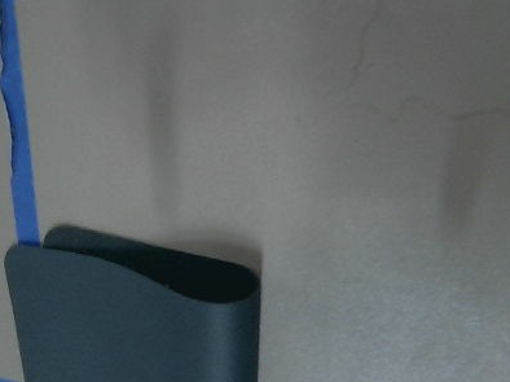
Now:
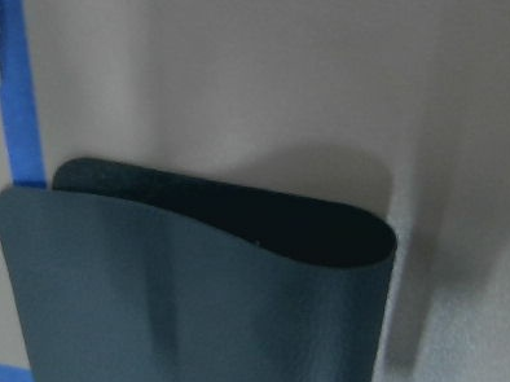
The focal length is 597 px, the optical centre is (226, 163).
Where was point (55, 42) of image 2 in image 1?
[47, 151]
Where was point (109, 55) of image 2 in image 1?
[81, 160]
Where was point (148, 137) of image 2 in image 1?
[106, 214]
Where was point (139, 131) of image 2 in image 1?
[101, 210]
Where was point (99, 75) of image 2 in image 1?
[75, 173]
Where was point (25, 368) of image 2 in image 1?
out of view
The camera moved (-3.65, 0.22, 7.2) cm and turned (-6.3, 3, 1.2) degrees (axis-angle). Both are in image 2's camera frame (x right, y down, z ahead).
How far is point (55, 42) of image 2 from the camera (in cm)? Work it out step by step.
In image 1: (47, 151)
Lens distortion: small
With the camera's turn undone = (47, 151) rotated by (6.3, -3, -1.2) degrees = (10, 88)
Shift in y = 88 - 42 = 46 px
Pixels from centre = 88 - 163 = -75 px
Depth = (focal length * move down - pixels from centre * move ahead) / shift = (597 * 0.22 - (-75) * 7.2) / 46 = (131.34 - (-540)) / 46 = 671.34 / 46 = 14.6 cm
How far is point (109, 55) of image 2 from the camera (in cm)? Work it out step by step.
In image 1: (81, 160)
Lens distortion: small
With the camera's turn undone = (81, 160) rotated by (6.3, -3, -1.2) degrees = (46, 97)
Shift in x = 46 - 109 = -63 px
Pixels from centre = 46 - 226 = -180 px
Depth = (focal length * move right - pixels from centre * move ahead) / shift = (597 * (-3.65) - (-180) * 7.2) / (-63) = (-2179.05 - (-1296)) / (-63) = -883.05 / (-63) = 14.0 cm
